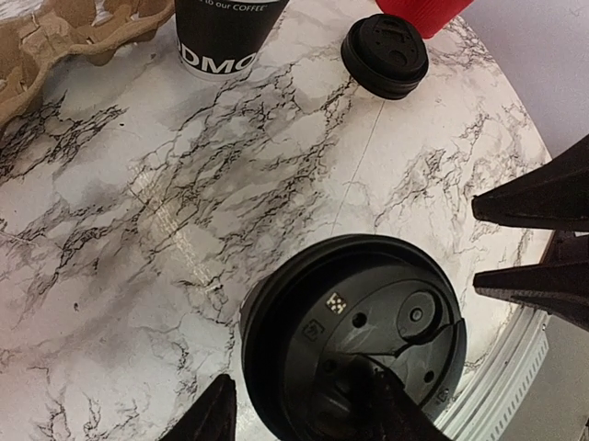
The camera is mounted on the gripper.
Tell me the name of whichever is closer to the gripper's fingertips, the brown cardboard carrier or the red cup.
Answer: The brown cardboard carrier.
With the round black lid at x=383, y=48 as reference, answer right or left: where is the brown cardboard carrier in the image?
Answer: Left.
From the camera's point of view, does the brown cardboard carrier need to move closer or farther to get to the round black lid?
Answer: Farther.
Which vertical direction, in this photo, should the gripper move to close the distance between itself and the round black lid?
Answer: Up.
